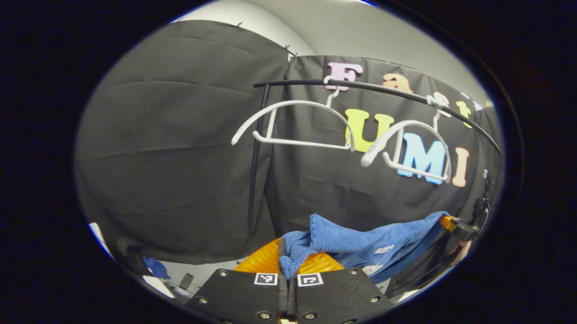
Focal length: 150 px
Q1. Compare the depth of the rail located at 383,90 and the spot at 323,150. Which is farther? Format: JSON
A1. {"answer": "spot at 323,150"}

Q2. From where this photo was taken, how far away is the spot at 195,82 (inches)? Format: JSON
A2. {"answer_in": 21.0}

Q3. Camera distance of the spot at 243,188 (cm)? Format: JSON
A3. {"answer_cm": 96.3}

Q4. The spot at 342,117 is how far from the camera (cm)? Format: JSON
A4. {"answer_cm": 32.9}

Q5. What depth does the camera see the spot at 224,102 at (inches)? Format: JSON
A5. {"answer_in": 28.0}

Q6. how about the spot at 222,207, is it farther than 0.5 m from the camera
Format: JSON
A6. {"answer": true}

